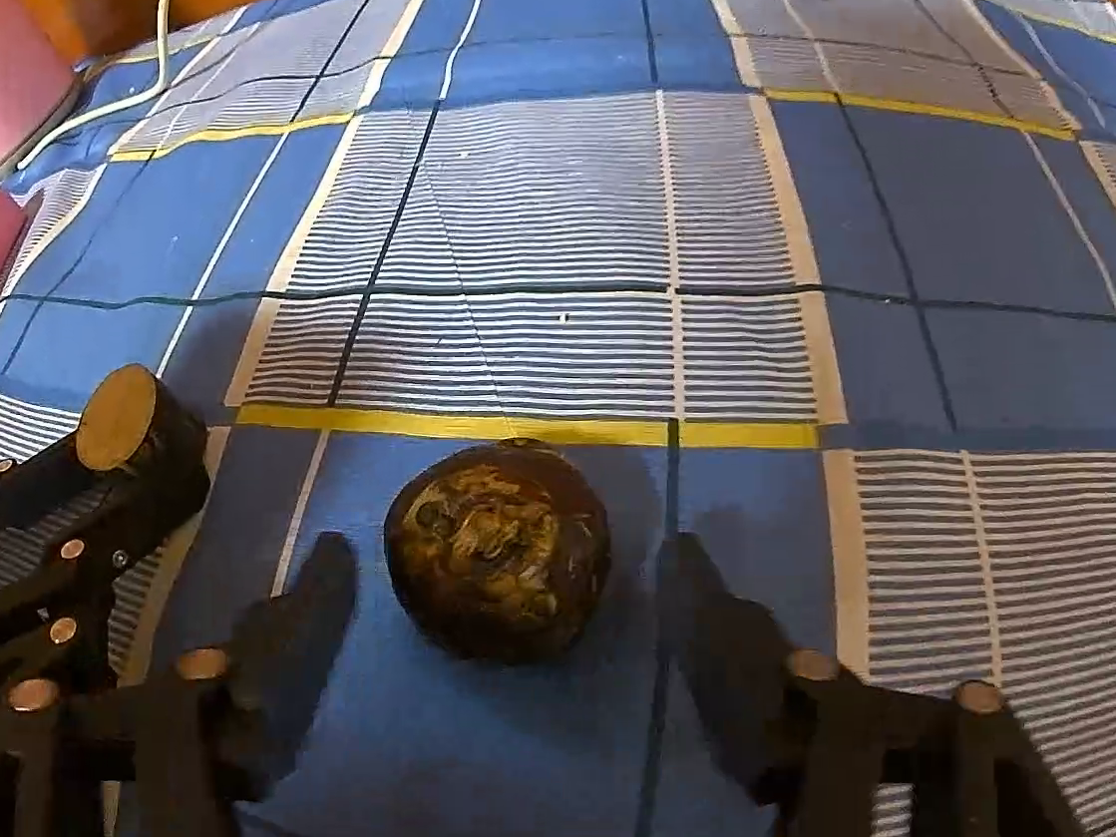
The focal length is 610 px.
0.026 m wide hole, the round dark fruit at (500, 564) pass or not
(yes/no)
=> no
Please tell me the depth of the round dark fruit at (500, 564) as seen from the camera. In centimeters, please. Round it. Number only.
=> 11
